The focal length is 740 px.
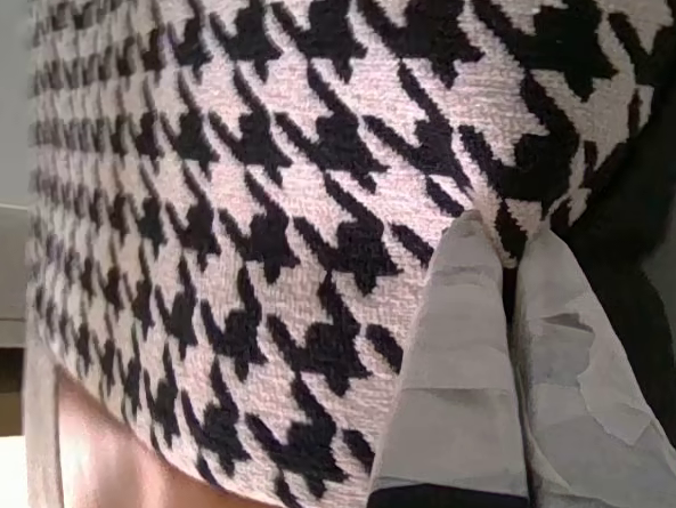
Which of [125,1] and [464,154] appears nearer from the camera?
[464,154]

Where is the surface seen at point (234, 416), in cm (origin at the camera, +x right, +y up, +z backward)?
(-2.7, -4.4, -20.2)

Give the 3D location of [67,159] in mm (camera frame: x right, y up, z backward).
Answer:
(-105, 37, -309)

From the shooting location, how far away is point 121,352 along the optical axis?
10.14 inches

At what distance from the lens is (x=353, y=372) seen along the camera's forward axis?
0.574ft

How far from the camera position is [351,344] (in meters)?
0.176

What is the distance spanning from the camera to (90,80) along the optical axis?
0.291m

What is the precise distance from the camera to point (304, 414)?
0.184 metres

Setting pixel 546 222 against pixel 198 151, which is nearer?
pixel 546 222

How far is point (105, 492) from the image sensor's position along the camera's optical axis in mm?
266

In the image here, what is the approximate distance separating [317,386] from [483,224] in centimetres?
5.9

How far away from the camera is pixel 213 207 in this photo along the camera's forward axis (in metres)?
0.213

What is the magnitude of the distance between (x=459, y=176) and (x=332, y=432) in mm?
69

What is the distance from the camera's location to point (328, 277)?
181 millimetres

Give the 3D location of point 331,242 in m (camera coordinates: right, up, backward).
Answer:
(-0.001, 0.003, -0.181)

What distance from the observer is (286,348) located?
18.9 cm

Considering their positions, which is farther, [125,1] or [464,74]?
[125,1]

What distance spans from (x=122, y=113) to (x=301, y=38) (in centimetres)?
9.8

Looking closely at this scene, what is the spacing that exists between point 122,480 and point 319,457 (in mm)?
104

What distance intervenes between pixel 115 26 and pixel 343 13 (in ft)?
0.407

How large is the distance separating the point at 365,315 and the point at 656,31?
0.092 meters
